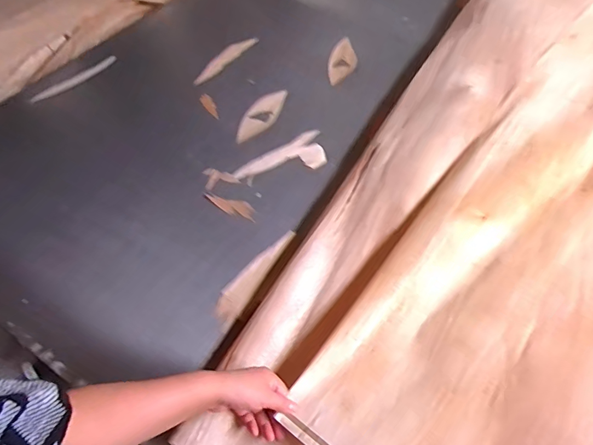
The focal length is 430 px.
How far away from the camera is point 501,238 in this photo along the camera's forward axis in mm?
721

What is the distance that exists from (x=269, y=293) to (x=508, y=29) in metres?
1.00

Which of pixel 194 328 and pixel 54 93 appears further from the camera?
pixel 54 93

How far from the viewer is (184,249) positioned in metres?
0.81

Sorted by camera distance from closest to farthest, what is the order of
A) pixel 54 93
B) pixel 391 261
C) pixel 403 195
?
1. pixel 391 261
2. pixel 403 195
3. pixel 54 93

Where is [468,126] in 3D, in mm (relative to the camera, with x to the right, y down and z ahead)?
(364, -203, 922)

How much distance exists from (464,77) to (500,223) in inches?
18.47

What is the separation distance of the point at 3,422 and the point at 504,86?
1090mm

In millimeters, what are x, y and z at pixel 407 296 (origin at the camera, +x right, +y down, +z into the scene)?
(170, 114, 664)

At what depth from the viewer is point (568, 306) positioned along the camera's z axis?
23.55 inches

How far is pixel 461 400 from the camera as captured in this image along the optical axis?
545 millimetres

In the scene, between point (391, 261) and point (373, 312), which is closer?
point (373, 312)

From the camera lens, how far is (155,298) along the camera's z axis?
75.5 cm

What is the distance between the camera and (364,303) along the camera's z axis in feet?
2.15

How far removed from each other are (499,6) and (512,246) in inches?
36.41

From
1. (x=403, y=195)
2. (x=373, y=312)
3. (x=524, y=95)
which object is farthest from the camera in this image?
(x=524, y=95)

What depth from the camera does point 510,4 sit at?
1.27m

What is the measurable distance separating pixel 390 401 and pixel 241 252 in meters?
0.39

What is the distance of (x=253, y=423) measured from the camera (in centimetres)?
56.9

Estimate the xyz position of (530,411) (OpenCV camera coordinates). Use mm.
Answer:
(276, 224, 516)

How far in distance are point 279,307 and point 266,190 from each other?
0.31 metres

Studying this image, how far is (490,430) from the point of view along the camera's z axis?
1.684ft
